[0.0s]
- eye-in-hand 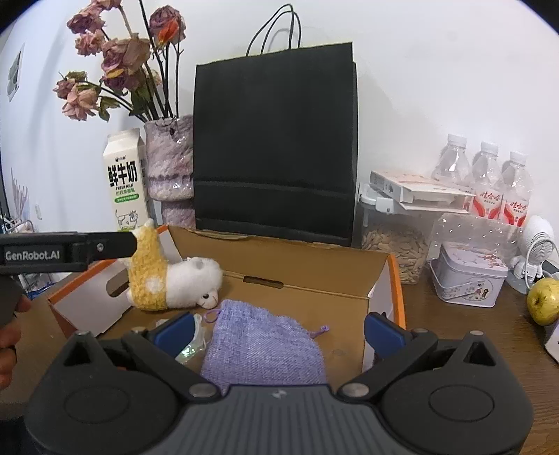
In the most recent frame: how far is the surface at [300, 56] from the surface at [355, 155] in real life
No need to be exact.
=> approximately 15 centimetres
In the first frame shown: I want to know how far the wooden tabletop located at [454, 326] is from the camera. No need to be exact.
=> approximately 26 centimetres
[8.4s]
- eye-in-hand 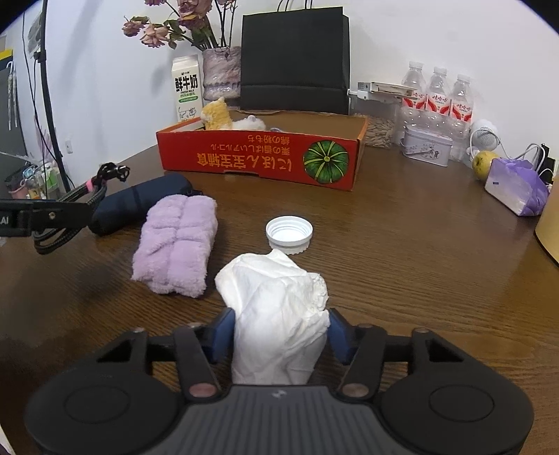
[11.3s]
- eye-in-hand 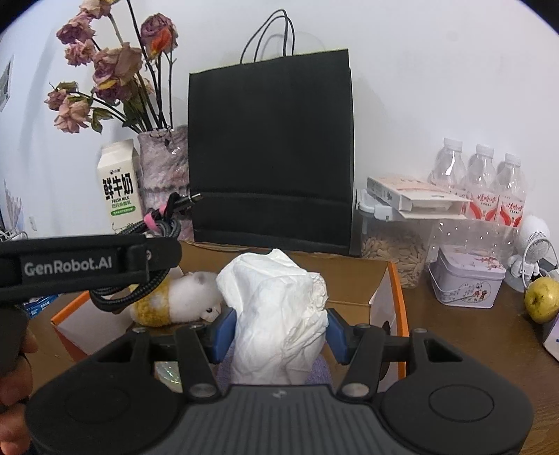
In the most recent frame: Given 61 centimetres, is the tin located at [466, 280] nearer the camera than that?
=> yep
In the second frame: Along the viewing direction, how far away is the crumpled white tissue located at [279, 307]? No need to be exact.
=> approximately 12 centimetres
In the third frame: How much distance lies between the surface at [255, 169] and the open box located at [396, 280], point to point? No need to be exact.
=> approximately 23 centimetres
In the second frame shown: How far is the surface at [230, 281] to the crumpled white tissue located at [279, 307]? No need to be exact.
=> approximately 4 centimetres
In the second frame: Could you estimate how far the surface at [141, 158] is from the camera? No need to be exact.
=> approximately 50 centimetres
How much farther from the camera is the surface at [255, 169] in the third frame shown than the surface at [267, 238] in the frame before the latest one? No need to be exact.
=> 11 centimetres
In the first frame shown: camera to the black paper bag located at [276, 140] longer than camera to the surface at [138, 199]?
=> nope
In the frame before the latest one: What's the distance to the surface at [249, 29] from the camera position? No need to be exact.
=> approximately 44 centimetres
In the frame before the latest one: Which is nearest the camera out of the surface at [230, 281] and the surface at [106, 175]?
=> the surface at [230, 281]
